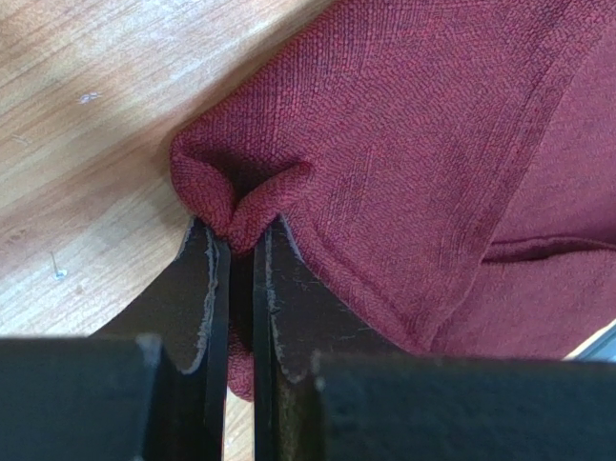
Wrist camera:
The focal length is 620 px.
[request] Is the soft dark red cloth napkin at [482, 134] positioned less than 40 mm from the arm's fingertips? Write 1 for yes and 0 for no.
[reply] 0
